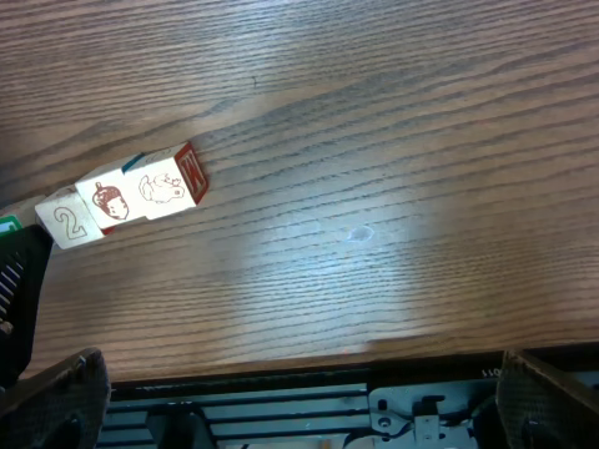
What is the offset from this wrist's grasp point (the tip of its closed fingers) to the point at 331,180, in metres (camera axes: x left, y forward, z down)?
(-0.019, 0.147, -0.061)

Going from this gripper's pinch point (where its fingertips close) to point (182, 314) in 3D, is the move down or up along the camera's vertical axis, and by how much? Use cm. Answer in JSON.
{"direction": "down", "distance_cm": 3.1}

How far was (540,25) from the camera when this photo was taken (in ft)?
0.649

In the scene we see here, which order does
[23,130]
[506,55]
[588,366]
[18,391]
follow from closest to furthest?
1. [18,391]
2. [506,55]
3. [23,130]
4. [588,366]

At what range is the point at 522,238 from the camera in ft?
0.825

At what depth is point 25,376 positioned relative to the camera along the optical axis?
0.332 m

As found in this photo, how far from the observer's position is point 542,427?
0.261ft

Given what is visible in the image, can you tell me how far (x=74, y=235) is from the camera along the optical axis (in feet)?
0.768

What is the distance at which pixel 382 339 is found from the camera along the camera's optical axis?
0.295 metres

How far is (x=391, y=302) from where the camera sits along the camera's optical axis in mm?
279

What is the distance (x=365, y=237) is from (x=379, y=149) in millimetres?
58

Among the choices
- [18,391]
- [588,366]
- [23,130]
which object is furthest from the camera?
[588,366]

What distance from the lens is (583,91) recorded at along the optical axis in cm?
21.0

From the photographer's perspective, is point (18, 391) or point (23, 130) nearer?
point (18, 391)

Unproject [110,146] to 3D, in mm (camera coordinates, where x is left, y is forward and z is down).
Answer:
(112, 240, -46)

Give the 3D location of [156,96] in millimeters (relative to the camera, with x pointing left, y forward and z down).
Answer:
(80, 225, -71)

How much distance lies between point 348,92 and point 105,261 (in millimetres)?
196

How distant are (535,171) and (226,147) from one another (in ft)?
0.589

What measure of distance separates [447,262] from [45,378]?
23.6cm

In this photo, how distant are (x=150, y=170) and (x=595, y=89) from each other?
0.779 ft

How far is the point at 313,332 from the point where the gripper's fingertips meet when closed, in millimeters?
206

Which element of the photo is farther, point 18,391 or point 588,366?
point 588,366

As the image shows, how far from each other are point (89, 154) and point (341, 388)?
232mm

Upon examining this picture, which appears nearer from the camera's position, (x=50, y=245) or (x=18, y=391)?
(x=18, y=391)

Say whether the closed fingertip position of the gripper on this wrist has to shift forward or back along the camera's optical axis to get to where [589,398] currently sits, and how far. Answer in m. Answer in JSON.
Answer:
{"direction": "back", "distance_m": 0.026}

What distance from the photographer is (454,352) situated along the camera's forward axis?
0.281m

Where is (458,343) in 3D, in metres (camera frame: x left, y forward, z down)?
(-0.115, 0.290, 0.086)
